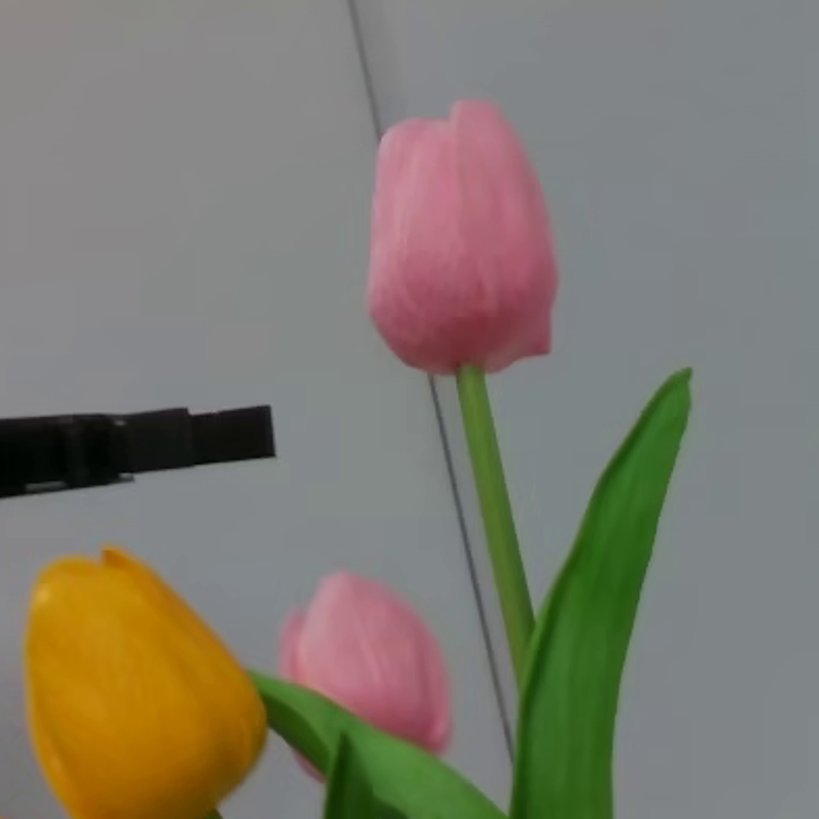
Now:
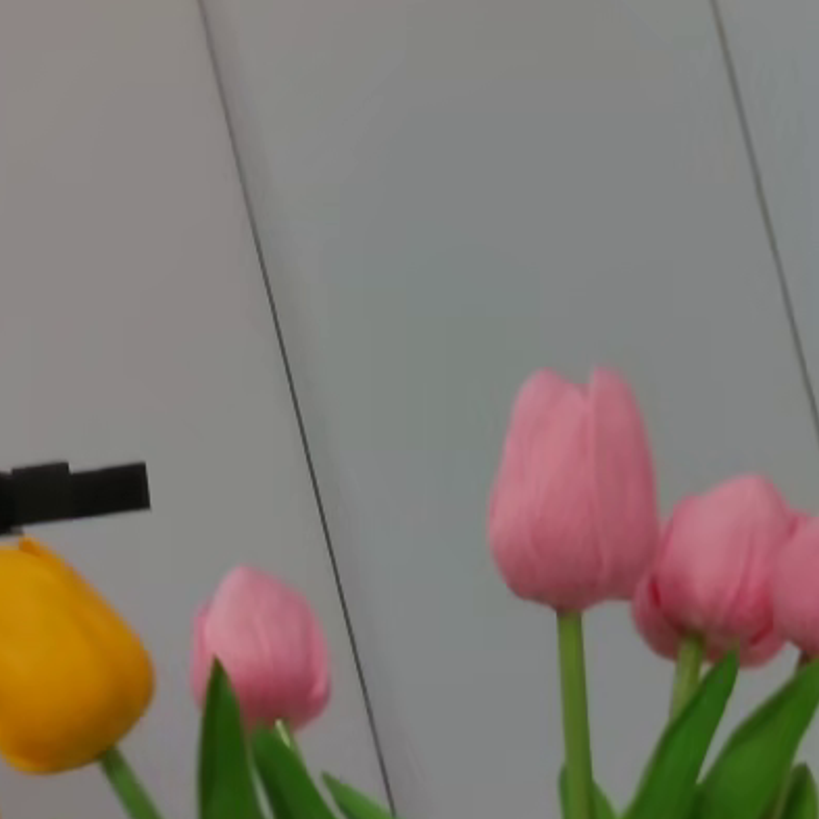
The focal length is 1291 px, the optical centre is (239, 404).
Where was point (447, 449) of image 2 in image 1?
[594, 401]
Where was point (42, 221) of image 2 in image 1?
[154, 147]
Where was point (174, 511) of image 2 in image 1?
[290, 461]
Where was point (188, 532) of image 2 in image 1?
[306, 483]
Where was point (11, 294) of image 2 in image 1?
[120, 226]
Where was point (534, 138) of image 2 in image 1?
[711, 50]
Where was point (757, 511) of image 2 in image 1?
out of view
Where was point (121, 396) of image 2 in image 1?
[236, 337]
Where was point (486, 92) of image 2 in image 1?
out of view
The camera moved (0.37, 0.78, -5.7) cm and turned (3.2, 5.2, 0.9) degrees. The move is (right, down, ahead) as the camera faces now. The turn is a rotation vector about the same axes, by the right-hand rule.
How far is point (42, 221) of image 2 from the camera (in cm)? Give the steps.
In image 1: (154, 147)
Lens distortion: small
Without the rotation = (154, 147) rotated by (-3.2, -5.2, -0.9) degrees = (33, 221)
Disparity in x = 33 - 42 = -9 px, too small to triangulate
Estimated depth ≈ 78.0 cm
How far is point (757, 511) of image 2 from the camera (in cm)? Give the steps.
In image 1: out of view, so can't triangulate
Estimated depth ≈ 26.4 cm
